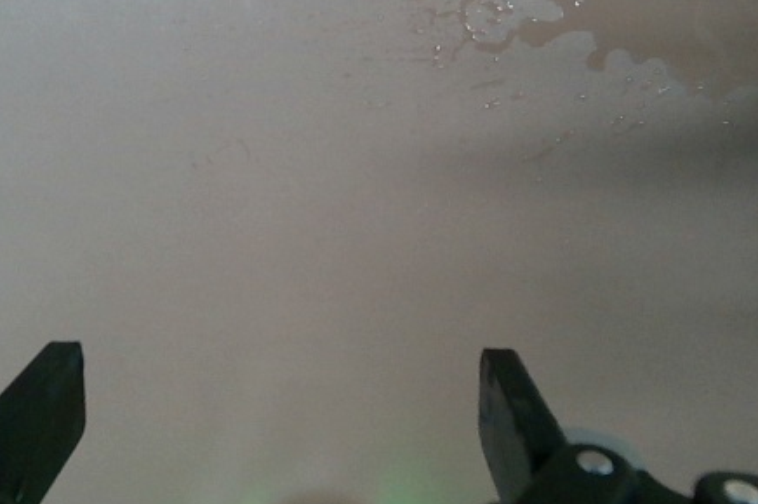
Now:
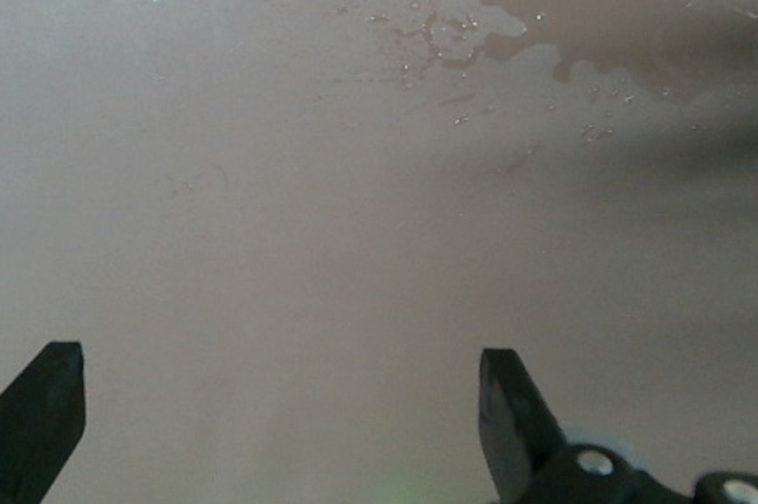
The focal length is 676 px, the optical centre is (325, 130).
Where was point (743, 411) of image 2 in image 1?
[754, 409]
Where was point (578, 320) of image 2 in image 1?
[595, 312]
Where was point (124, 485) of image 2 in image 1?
[129, 457]
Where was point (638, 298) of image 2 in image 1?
[658, 292]
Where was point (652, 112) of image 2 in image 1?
[685, 105]
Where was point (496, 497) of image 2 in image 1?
on the gripper
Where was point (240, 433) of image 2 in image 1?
[249, 411]
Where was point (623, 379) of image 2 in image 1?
[637, 373]
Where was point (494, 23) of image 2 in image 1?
[531, 7]
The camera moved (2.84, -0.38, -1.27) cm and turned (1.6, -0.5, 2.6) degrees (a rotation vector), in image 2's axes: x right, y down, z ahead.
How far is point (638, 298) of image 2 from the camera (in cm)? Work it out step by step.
Match in image 1: (658, 292)
Lens distortion: small
With the camera's turn undone = (658, 292) rotated by (-1.6, 0.5, -2.6) degrees = (675, 297)
Disparity in x = 675 - 638 = 37 px
Pixels from centre = 675 - 325 = 350 px
Depth = (focal length × move right - pixels from centre × move ahead) / disparity = (676 × 2.84 - 350 × (-1.27)) / 37 = (1919.84 - (-444.5)) / 37 = 2364.34 / 37 = 63.9 cm
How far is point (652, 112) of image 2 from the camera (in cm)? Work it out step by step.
Match in image 1: (685, 105)
Lens distortion: small
With the camera's turn undone = (685, 105) rotated by (-1.6, 0.5, -2.6) degrees = (691, 107)
Disparity in x = 691 - 652 = 39 px
Pixels from centre = 691 - 325 = 366 px
Depth = (focal length × move right - pixels from centre × move ahead) / disparity = (676 × 2.84 - 366 × (-1.27)) / 39 = (1919.84 - (-464.82)) / 39 = 2384.66 / 39 = 61.1 cm
